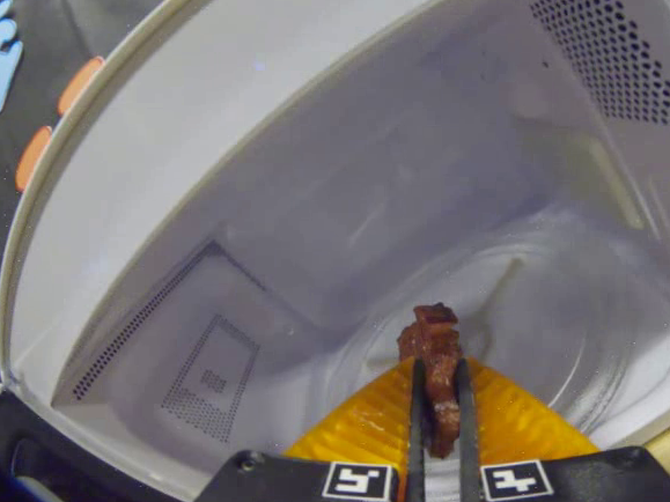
Query: Roughly how far is the spot at (x=302, y=456) from the spot at (x=639, y=423) in the actual scene? Tell me briefly.
Result: ~14.7 cm
Query: Roughly how far is the spot at (x=322, y=455) from the spot at (x=308, y=458) in the actual scene? Tell me briefly.
Result: ~0.4 cm
Query: Roughly how far is the spot at (x=518, y=465) from the spot at (x=551, y=421) in the actual scene? Tell me briefly.
Result: ~3.1 cm
Query: Under 20 cm from the camera, the spot at (x=427, y=364)? Reply YES or NO.
Result: YES
